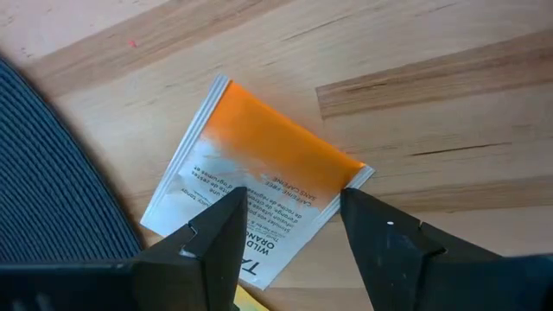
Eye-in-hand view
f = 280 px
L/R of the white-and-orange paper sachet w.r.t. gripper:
left
